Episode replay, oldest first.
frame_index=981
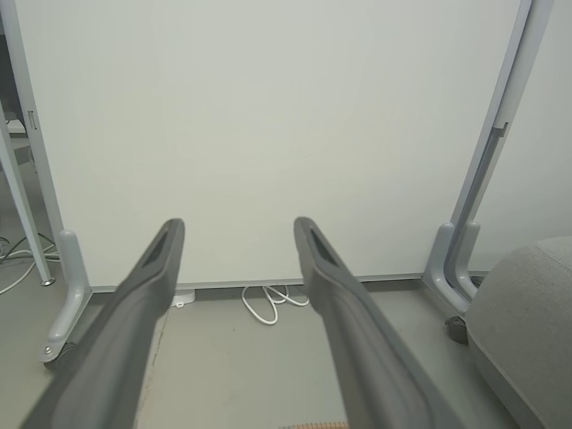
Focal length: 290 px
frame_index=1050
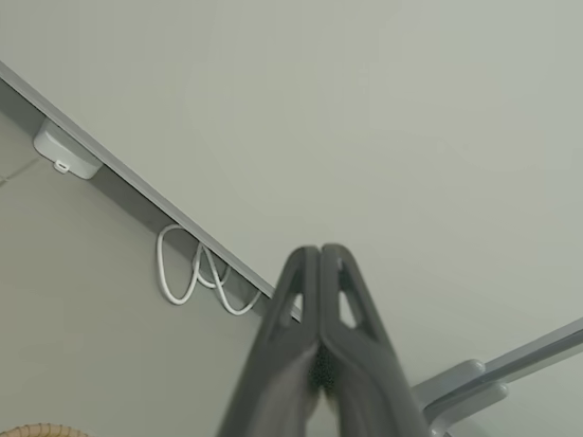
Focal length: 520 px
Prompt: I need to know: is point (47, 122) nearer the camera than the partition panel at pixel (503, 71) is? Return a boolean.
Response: False

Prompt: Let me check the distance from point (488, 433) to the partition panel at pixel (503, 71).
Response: Approximately 72.3 centimetres.

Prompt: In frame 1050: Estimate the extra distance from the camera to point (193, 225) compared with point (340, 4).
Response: Approximately 19.9 centimetres.

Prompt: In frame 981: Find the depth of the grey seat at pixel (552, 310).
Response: Approximately 48.8 centimetres.

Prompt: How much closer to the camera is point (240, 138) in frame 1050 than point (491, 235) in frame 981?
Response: 17.2 centimetres.

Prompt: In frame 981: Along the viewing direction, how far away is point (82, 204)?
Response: Approximately 59.5 centimetres.

